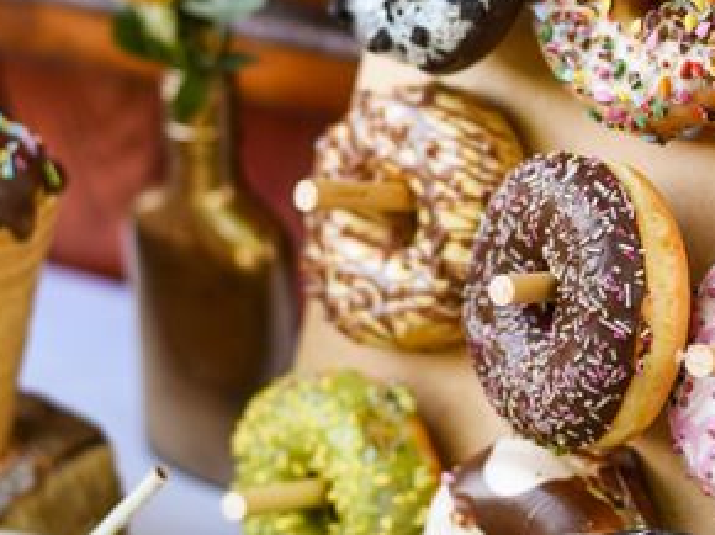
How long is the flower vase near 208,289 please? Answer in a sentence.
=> At full length, the flower vase near 208,289 measures close to 136 millimeters.
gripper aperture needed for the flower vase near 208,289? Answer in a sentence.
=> The width across the flower vase near 208,289 works out to 54 millimeters.
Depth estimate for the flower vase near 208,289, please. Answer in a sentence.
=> The distance from the camera to the flower vase near 208,289 is 1135 millimeters.
